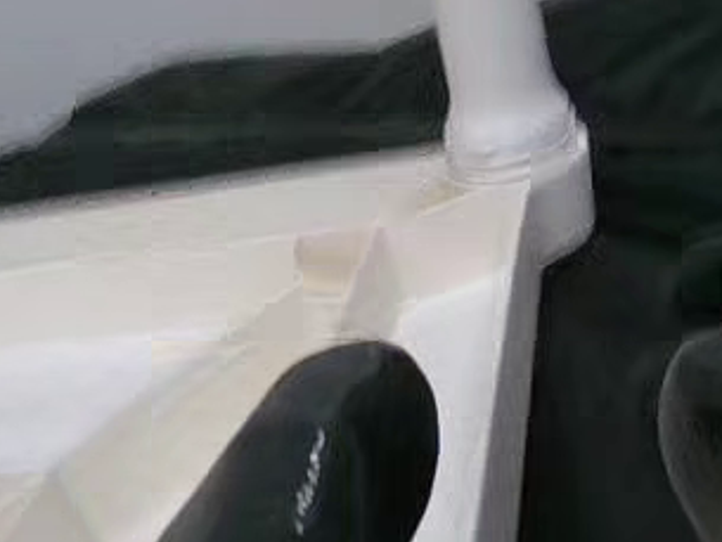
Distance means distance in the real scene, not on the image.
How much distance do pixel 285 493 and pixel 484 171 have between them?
269 millimetres

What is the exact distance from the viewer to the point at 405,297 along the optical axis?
0.327 meters

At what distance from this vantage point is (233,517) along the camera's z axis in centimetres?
6.8

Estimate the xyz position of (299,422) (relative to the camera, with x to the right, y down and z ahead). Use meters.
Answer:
(-0.005, 0.012, 0.077)

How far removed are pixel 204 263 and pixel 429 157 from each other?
0.092 metres

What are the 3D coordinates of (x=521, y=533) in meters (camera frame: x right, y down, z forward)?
(0.041, 0.067, 0.242)

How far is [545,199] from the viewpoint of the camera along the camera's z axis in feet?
1.079

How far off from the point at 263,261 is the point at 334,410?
0.282 meters

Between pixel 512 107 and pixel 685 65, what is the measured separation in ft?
0.605

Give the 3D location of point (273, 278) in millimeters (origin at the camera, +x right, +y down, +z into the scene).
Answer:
(-31, 3, 355)

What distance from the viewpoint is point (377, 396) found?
8.4cm

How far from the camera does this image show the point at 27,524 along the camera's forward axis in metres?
0.266

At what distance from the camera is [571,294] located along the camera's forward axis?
339mm

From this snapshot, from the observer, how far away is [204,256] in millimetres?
366

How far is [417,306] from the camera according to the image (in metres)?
0.326

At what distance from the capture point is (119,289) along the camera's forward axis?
379mm

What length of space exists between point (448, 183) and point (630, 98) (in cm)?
16.4

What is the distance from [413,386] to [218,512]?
0.096 feet
